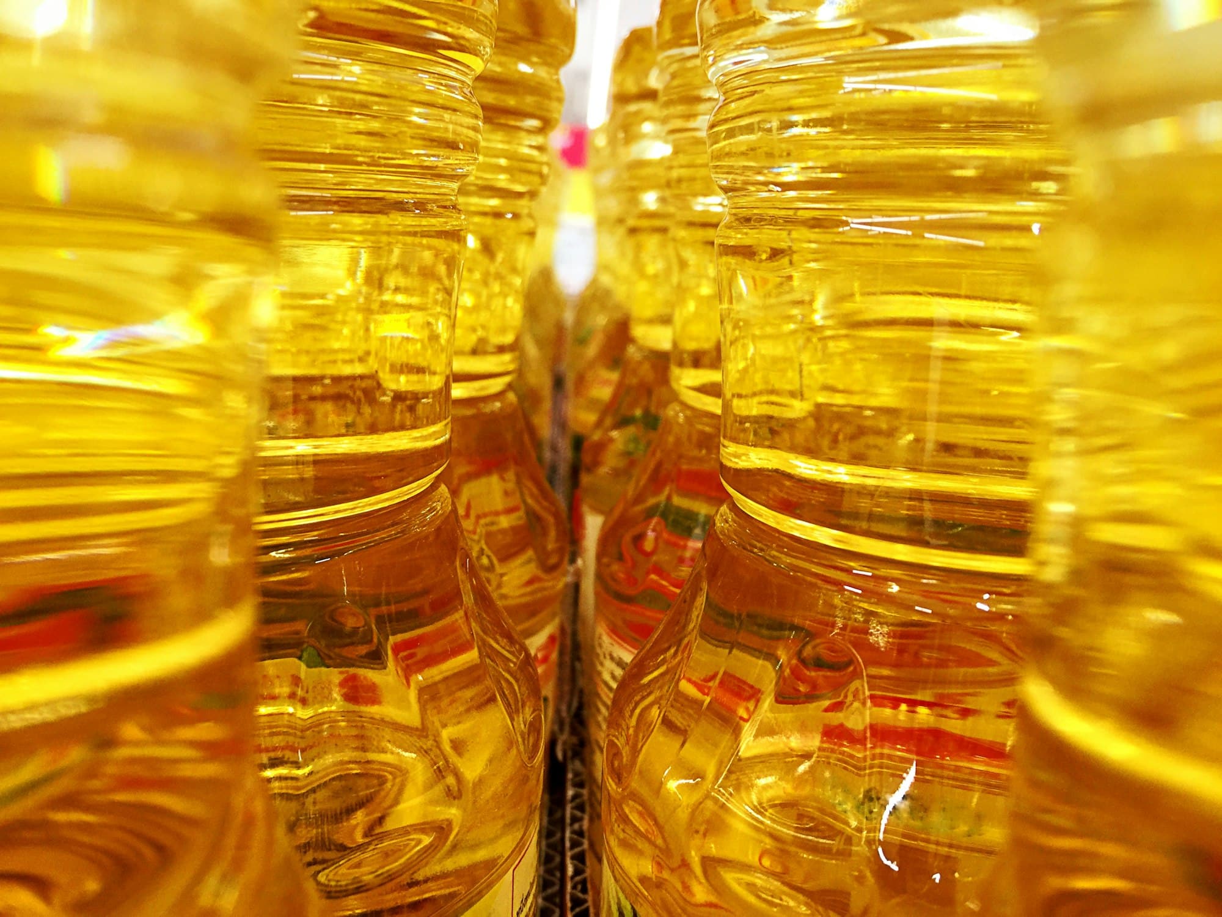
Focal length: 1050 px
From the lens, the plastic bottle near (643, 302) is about 31.9 centimetres away.
